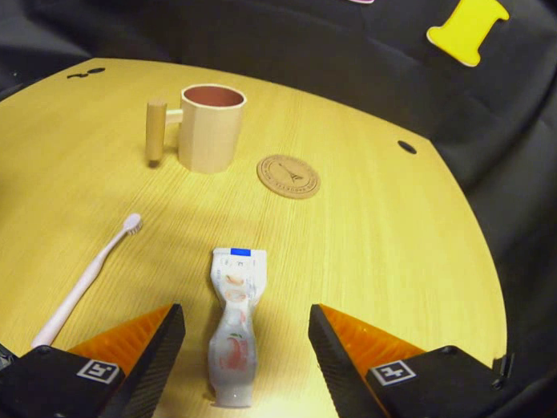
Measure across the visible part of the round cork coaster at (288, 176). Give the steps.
Actual size ~ 9.7 cm
Edges: (257, 168), (320, 186)
Size in the image = sqrt((320 - 257)**2 + (186 - 168)**2) = 66 px
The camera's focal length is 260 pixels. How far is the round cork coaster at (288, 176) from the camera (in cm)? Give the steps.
Depth = focal length * actual size / size in the image = 260 * 9.7 / 66 = 38.2 cm
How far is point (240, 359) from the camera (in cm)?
14.4
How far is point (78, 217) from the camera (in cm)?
23.6
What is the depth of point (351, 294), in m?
0.237
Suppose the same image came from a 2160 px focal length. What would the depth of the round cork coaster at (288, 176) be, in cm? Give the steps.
Depth = focal length * actual size / size in the image = 2160 * 9.7 / 66 = 317.5 cm
